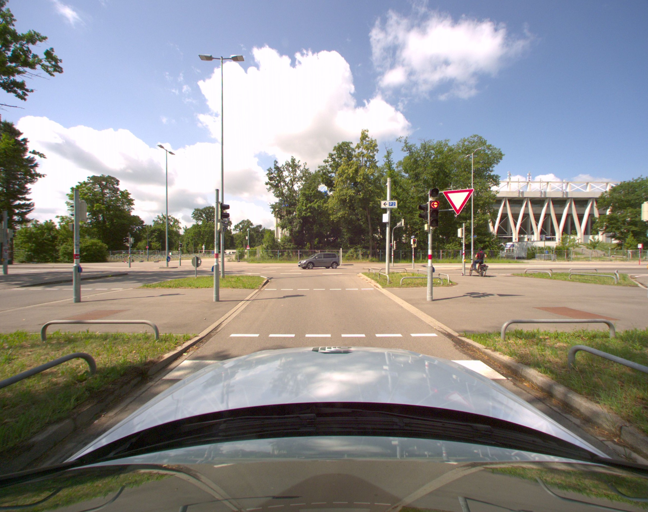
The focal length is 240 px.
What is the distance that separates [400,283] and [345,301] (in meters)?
4.37

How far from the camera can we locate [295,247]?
42979mm

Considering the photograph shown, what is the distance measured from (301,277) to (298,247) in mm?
28383

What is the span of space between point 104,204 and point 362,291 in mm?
77630

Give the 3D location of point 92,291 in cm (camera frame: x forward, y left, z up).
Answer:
(975, 950, -148)

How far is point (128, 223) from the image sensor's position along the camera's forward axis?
209ft

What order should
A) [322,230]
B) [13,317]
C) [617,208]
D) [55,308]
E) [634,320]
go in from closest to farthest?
[634,320], [13,317], [55,308], [322,230], [617,208]

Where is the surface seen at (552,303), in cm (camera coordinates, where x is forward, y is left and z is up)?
(702, -648, -139)

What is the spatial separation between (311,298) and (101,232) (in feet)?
252

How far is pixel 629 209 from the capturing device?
56188 mm

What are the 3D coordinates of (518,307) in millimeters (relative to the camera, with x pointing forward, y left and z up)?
(6450, -5044, -1402)

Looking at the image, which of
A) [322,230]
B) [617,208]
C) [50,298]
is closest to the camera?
[50,298]

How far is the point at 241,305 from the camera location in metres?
7.18

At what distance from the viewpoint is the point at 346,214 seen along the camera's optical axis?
3687cm

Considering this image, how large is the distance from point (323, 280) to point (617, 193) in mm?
87501

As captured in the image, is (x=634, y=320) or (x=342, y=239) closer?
(x=634, y=320)

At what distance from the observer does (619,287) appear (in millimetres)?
10360

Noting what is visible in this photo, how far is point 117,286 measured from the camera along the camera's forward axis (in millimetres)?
11281

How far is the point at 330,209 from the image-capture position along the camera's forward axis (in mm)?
44185

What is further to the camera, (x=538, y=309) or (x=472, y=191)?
(x=472, y=191)

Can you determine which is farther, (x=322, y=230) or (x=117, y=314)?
(x=322, y=230)

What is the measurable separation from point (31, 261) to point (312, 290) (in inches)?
2177

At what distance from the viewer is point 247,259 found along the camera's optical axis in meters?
43.1
